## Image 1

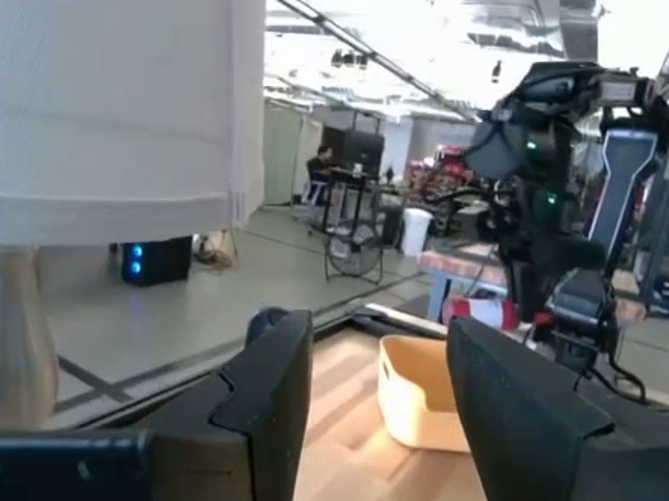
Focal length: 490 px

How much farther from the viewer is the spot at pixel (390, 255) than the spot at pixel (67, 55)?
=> 16.7 feet
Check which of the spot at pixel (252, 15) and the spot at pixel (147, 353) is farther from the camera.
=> The spot at pixel (147, 353)
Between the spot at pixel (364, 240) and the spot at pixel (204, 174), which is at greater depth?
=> The spot at pixel (364, 240)
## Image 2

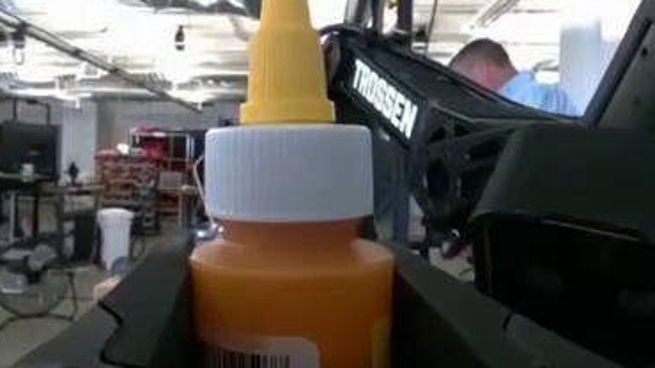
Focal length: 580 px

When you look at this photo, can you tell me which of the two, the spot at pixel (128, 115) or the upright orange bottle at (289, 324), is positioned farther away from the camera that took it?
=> The spot at pixel (128, 115)
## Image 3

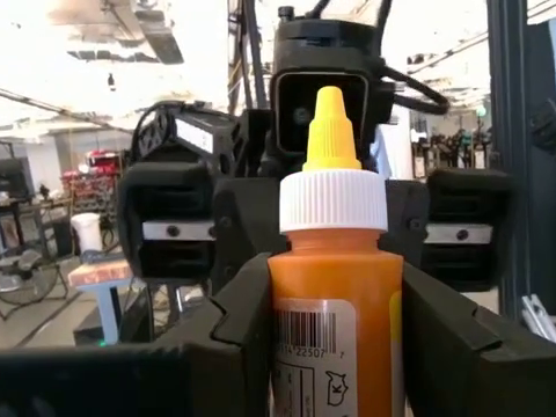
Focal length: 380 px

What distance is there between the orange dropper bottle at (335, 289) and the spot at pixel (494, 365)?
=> 0.1 feet
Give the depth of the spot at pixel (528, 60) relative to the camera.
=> 1.4 feet
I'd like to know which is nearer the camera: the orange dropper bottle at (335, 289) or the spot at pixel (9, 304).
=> The orange dropper bottle at (335, 289)
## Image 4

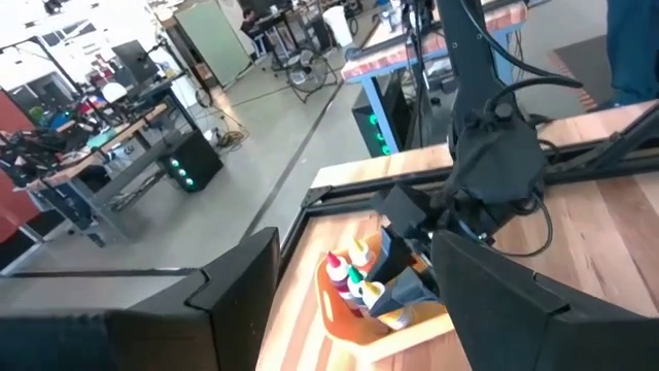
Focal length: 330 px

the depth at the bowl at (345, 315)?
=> 1.4 feet
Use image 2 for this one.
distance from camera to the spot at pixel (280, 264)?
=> 0.3 feet
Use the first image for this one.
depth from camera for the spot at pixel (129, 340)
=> 8.7 feet
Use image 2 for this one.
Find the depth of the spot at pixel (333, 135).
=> 0.3 feet
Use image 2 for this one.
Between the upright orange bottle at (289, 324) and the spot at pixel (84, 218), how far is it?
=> 17.6 feet
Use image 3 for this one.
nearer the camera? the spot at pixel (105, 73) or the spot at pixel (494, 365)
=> The spot at pixel (494, 365)
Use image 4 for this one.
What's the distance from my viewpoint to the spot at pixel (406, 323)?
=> 1.3 feet
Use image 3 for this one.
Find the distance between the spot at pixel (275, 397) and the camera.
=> 0.3 feet
